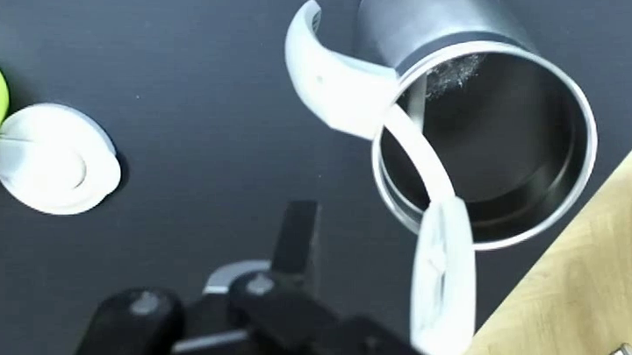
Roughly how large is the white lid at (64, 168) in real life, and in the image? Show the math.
Physical size ≈ 8.6 cm
Opposite edges: (11, 116), (98, 202)
Apparent size = √((98 − 11)² + (202 − 116)²) = 122 px
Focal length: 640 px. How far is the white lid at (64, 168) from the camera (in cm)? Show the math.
Distance from the camera = focal length × physical size / apparent size = 640 × 8.6 / 122 = 45.1 cm
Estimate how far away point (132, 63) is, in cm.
45.9
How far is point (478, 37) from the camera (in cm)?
24.0
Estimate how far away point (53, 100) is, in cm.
46.8
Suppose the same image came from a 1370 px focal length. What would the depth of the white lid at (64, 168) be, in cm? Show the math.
Distance from the camera = focal length × physical size / apparent size = 1370 × 8.6 / 122 = 96.6 cm
